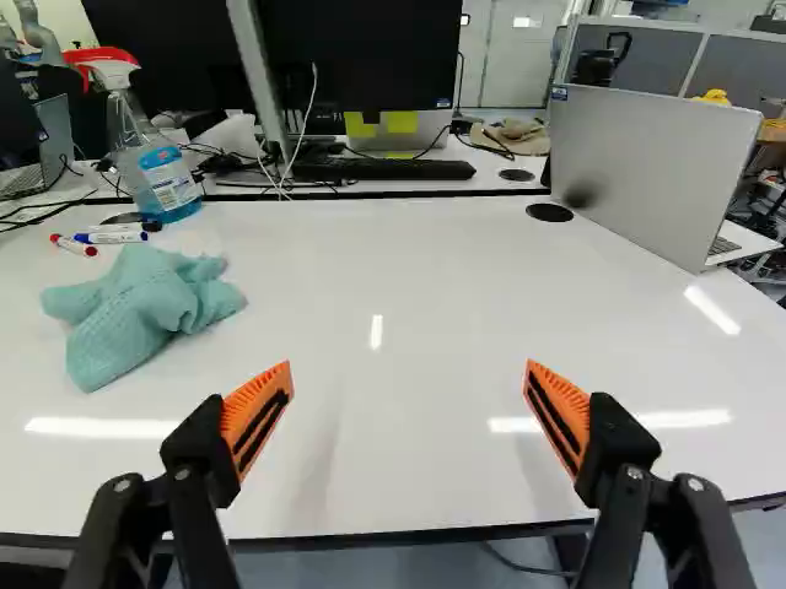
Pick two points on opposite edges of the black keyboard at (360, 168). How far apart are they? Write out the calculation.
Physical size ≈ 42.8 cm
Edge pixels: (292, 169), (473, 168)
Size in pixels = √((473 - 292)² + (169 - 168)²) = 181 px
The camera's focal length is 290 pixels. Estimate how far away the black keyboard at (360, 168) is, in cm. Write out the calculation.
Distance from the camera = focal length · physical size / size in pixels = 290 · 42.8 / 181 = 68.6 cm
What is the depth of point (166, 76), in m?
0.562
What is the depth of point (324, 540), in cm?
17.1
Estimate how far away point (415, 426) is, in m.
0.227
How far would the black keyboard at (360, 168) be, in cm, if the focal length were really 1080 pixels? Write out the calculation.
Distance from the camera = focal length · physical size / size in pixels = 1080 · 42.8 / 181 = 255.4 cm
